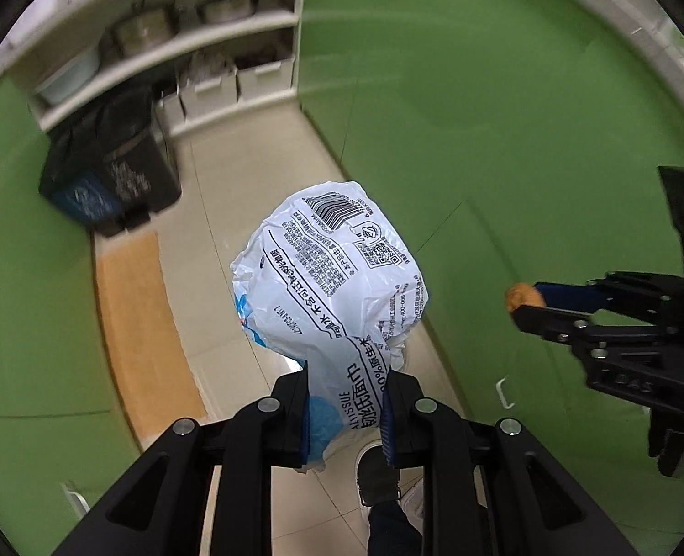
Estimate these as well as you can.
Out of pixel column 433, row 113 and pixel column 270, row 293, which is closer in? Pixel column 270, row 293
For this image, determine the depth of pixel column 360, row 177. 777 millimetres
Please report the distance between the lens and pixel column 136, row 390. 612 millimetres
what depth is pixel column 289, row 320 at 104 millimetres
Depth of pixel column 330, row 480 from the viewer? 611 millimetres
